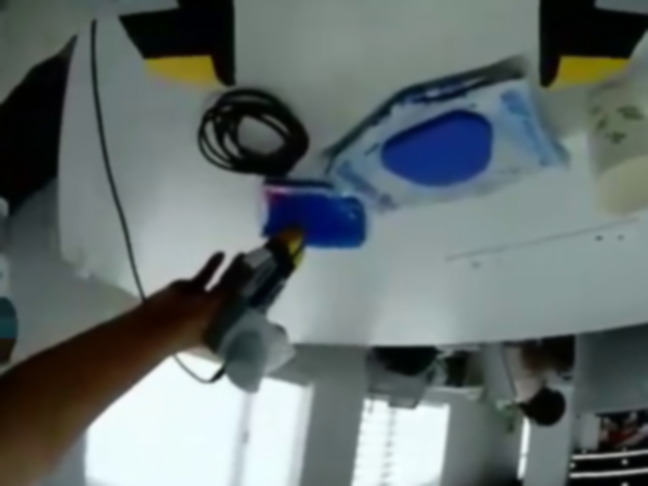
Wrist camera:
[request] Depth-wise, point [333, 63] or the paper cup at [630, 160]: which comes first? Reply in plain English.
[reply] Of point [333, 63] and the paper cup at [630, 160], the one in front from the camera's view is the paper cup at [630, 160].
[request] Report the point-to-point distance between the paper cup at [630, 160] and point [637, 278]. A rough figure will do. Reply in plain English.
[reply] Going straight from the paper cup at [630, 160] to point [637, 278] covers 47 cm.
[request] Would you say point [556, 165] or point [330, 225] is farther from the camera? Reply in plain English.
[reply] Looking at point [556, 165] and point [330, 225], the one further back is point [330, 225].
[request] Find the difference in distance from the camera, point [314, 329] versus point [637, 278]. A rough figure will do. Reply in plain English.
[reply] Depth-wise, point [314, 329] exceeds point [637, 278] by 64 cm.
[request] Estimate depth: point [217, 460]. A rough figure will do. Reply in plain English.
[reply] The camera sees point [217, 460] at a depth of 211 cm.
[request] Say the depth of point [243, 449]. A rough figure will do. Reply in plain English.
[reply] From the lens, point [243, 449] is about 228 cm away.
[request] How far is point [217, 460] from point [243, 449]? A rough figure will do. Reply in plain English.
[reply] A straight line from point [217, 460] to point [243, 449] would be 24 cm long.
